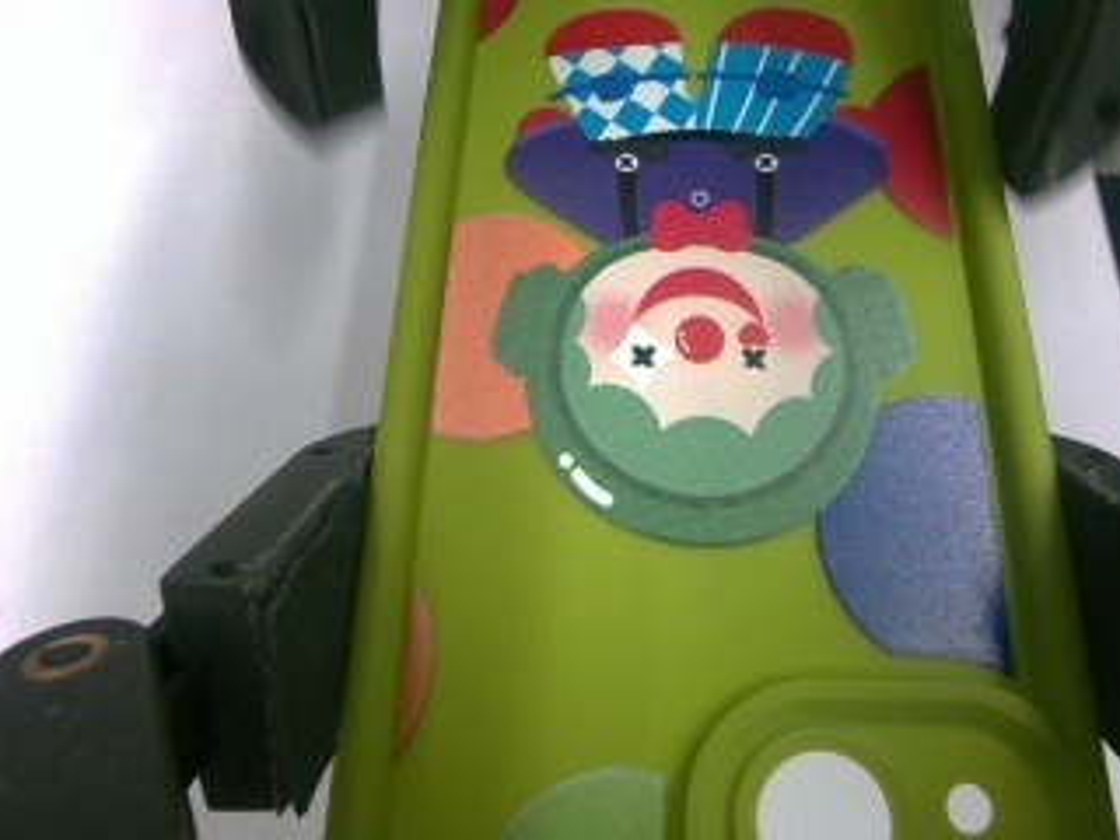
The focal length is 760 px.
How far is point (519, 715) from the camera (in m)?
0.063
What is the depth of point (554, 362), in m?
0.073
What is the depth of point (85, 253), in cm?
18.0
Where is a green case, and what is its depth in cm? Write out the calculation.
Location: (715, 624)
Opposite edges: (383, 420), (1041, 420)
Size in the image = 1041 - 383 = 658 px
True size: about 6.1 cm
Distance = focal length * true size / size in the image = 760 * 6.1 / 658 = 7.0 cm
